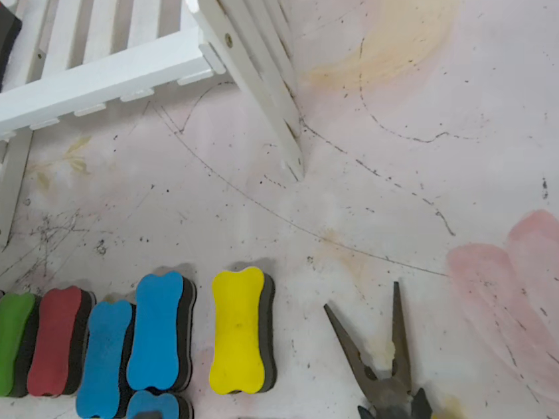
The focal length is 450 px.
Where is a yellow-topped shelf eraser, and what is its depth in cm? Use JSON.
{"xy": [240, 290], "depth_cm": 28.8}
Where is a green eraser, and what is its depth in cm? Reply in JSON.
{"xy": [10, 350], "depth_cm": 33.6}
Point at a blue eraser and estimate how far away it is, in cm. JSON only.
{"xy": [103, 390], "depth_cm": 29.7}
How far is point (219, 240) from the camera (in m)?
0.333
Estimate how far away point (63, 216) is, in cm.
40.1
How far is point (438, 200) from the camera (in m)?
0.286
